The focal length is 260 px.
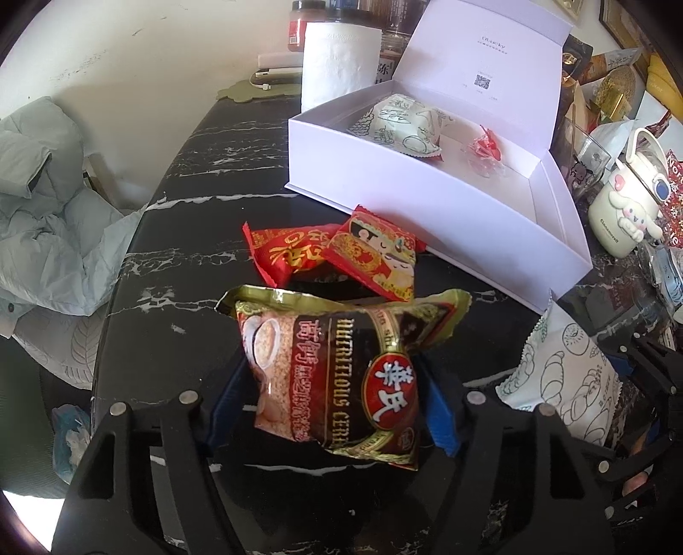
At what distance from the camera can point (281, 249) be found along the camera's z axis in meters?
0.131

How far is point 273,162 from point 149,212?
0.120 metres

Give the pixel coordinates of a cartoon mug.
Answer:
(628,205)

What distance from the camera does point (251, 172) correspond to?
209 millimetres

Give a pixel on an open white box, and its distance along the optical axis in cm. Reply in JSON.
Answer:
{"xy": [448, 205], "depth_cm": 13.9}

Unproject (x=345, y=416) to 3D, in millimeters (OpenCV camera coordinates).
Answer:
(4, 46, 76)

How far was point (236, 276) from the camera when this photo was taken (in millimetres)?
149

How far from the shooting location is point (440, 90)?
0.824ft

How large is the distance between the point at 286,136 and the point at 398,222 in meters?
0.169

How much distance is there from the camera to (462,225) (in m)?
0.143

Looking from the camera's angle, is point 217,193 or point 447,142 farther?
point 447,142

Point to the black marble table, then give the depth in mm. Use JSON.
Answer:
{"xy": [179, 239], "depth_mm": 162}

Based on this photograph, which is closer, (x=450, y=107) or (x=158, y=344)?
(x=158, y=344)

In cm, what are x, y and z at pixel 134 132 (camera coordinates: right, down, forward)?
(-48.2, -34.3, 42.8)

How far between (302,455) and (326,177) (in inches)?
6.55

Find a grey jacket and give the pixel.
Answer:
[47,205]

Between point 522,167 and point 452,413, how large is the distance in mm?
338

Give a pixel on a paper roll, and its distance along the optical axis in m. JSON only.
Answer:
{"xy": [340, 64], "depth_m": 0.216}

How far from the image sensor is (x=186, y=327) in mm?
127

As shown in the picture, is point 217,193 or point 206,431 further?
point 217,193

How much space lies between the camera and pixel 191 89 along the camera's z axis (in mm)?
395

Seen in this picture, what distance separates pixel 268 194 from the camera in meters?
0.193
